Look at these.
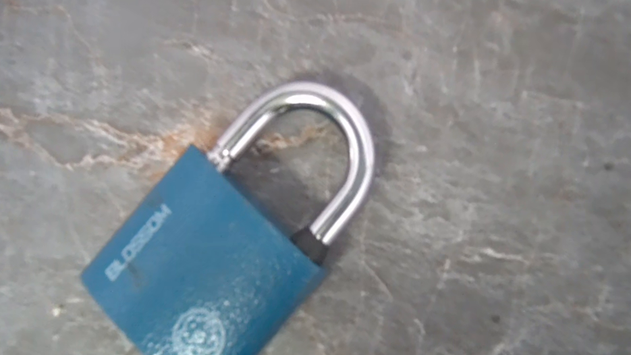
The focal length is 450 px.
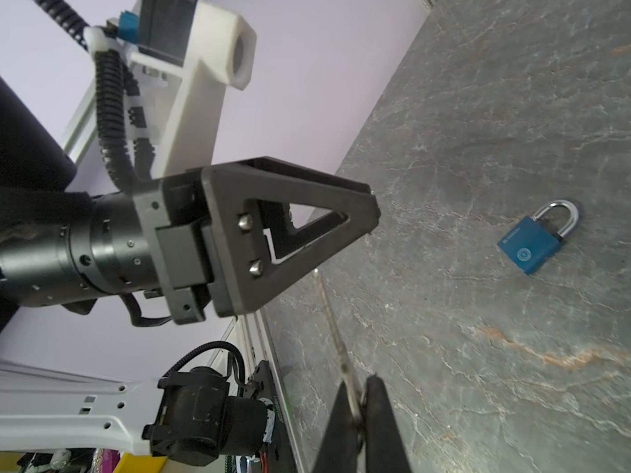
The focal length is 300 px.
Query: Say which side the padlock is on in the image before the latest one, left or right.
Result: left
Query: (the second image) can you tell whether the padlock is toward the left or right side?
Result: right
